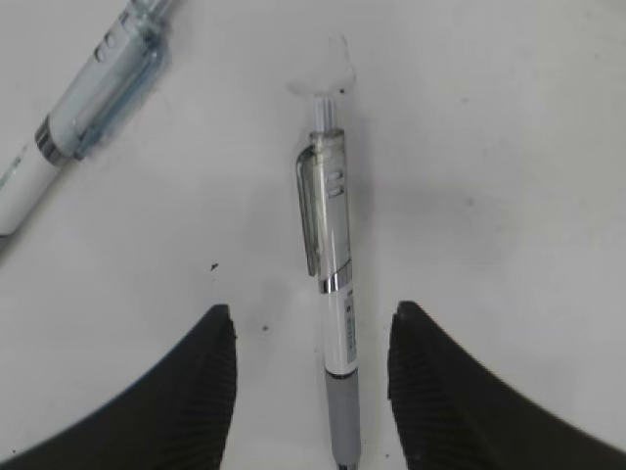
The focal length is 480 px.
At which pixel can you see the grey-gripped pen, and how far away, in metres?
(335,323), 0.164 metres

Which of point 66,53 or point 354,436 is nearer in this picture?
point 66,53

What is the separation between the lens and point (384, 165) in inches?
6.07

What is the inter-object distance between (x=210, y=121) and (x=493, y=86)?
8.7cm

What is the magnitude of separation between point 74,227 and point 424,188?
0.380 ft

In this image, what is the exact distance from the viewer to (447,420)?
0.255ft

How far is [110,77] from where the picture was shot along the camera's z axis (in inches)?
5.55

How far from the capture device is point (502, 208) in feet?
0.521

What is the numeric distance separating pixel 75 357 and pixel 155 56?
0.112 metres

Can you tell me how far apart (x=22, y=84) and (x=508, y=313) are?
0.573 feet

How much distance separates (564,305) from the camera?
0.557 feet

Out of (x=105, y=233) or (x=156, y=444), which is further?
(x=105, y=233)

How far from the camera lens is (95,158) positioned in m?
0.153

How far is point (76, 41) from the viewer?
14.2cm

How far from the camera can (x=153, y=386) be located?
0.082 m

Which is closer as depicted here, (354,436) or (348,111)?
(348,111)

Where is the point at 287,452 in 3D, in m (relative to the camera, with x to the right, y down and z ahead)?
(-0.011, 0.093, 0.190)

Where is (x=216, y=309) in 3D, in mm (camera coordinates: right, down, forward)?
(-23, 22, 113)
